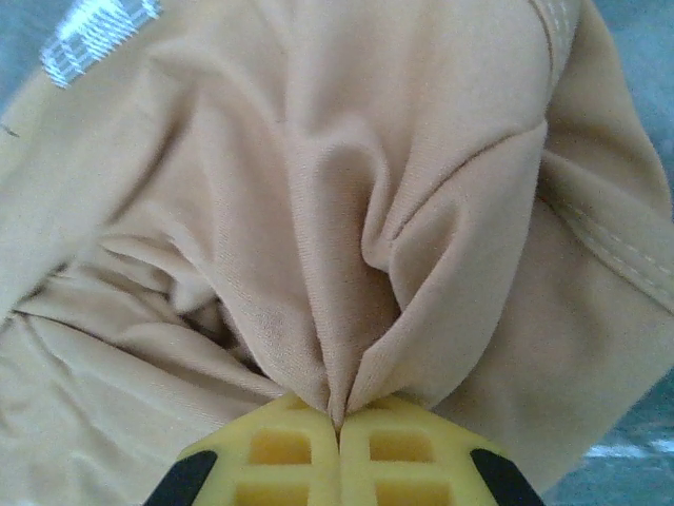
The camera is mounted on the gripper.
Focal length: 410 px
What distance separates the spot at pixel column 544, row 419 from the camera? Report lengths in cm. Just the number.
10.1
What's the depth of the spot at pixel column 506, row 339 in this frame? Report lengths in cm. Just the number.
10.5
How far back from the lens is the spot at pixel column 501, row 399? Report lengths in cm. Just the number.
10.3
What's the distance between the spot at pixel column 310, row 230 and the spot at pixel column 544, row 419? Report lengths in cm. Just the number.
7.4
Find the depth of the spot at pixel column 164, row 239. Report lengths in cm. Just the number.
18.1
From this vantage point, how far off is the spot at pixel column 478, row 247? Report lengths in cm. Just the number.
8.2
